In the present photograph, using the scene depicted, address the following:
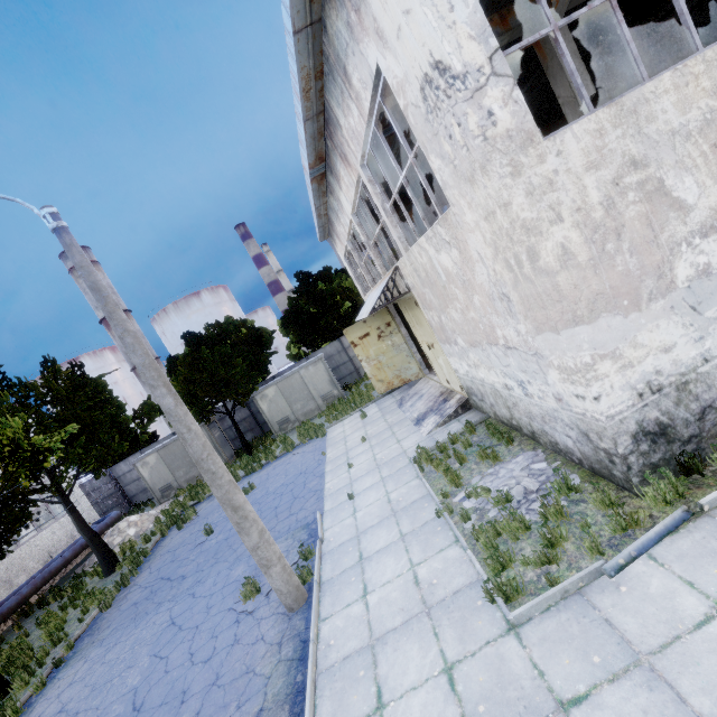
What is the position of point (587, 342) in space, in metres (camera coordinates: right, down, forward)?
(3.33, -0.24, 5.21)

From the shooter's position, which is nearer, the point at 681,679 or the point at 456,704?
the point at 681,679

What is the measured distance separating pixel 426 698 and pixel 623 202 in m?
7.11

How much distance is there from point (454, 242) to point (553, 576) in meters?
5.57

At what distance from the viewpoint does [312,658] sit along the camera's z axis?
18.9ft

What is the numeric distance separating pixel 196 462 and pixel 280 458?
12.5 m

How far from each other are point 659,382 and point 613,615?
128 inches

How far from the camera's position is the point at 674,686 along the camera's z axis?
343cm

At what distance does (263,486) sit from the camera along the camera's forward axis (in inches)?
628

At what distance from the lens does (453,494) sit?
26.6 feet

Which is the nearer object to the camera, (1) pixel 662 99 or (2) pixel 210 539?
(1) pixel 662 99

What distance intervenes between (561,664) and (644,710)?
796 mm

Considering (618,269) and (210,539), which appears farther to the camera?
(210,539)

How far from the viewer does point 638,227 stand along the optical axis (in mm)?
5133

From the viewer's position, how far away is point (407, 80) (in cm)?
538

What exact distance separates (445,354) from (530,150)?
7242 millimetres

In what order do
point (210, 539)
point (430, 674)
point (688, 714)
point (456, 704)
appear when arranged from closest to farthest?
point (688, 714) < point (456, 704) < point (430, 674) < point (210, 539)

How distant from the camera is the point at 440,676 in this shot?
4.62m

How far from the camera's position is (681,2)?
509 cm

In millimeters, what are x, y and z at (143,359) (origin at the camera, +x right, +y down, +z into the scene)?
(-4021, 10, 6719)

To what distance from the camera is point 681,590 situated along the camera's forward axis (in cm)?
411

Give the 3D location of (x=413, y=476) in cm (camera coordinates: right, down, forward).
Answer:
(151, 322, 977)

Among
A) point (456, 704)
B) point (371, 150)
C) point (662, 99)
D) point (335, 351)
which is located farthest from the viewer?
point (335, 351)
